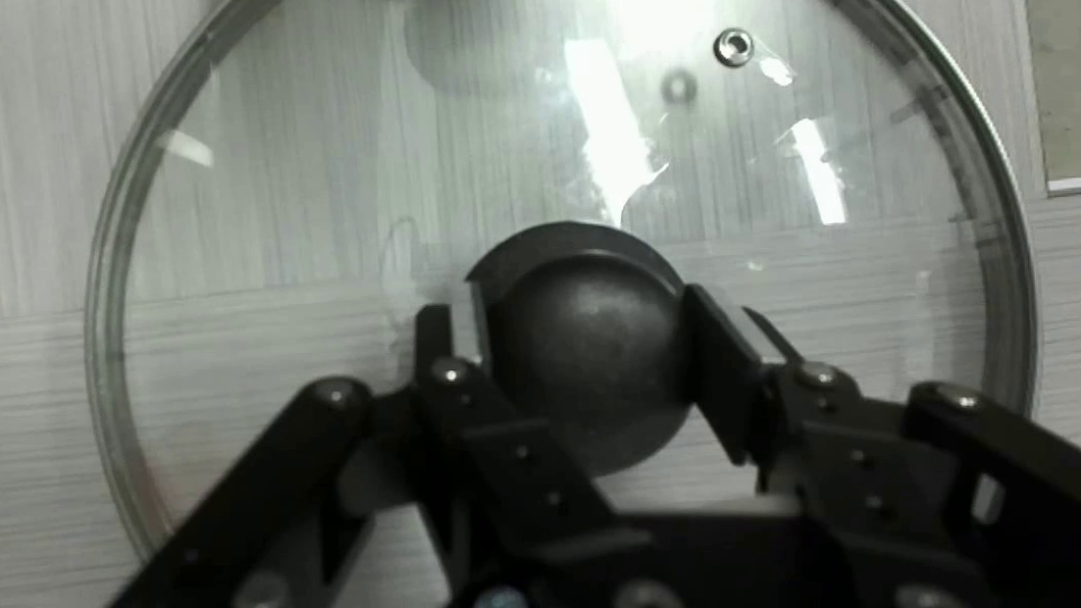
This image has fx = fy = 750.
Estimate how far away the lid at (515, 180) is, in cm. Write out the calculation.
Real size ≈ 24.0 cm
Opposite edges: (95, 250), (979, 104)
Size in the image = √((979 - 95)² + (250 - 104)²) = 896 px
Distance from the camera = focal length × real size / size in the image = 750 × 24.0 / 896 = 20.1 cm
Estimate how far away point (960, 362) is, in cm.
20.3
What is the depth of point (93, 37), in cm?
21.4
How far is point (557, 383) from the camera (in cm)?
15.1
